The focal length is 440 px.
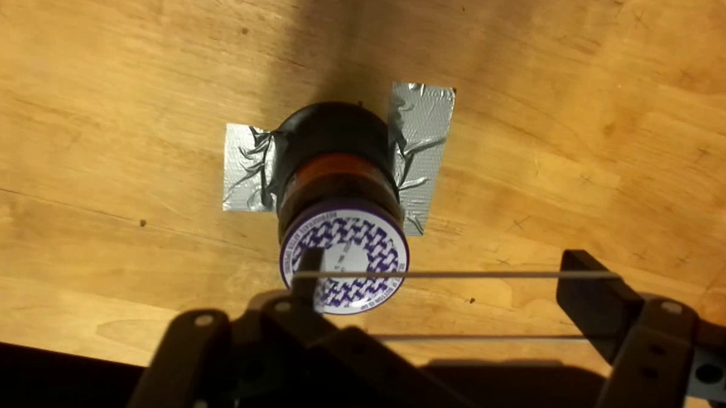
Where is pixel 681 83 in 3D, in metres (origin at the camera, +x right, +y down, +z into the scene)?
(0.246, -0.093, 0.343)

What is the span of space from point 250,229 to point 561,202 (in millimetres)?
261

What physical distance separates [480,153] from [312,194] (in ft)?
0.577

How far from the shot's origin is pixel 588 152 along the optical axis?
0.360 m

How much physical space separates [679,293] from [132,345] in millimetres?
513

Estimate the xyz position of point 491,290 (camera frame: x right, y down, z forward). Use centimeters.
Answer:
(11.8, 7.9, 40.7)

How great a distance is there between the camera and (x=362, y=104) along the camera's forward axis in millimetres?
325

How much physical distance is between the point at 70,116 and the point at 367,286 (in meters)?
0.243

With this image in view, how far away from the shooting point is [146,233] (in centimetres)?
34.9

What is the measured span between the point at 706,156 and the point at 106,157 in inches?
18.78

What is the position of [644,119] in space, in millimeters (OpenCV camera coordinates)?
(224, -67, 353)

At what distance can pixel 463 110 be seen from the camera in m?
0.335

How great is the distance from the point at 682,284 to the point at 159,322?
48.6cm

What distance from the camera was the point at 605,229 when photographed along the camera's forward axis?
1.293ft

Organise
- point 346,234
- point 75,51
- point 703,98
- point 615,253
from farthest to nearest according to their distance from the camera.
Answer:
point 615,253, point 703,98, point 75,51, point 346,234

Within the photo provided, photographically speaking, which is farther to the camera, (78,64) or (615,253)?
(615,253)

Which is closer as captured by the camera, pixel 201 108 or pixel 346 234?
pixel 346 234

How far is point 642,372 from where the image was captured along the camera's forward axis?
8.3 centimetres

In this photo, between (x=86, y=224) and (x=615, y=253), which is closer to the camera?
(x=86, y=224)

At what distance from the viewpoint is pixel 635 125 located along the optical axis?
1.163 ft

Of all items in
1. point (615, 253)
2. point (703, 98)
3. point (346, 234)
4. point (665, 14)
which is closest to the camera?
point (346, 234)

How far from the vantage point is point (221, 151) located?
328 millimetres

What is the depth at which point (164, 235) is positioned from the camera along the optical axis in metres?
0.351
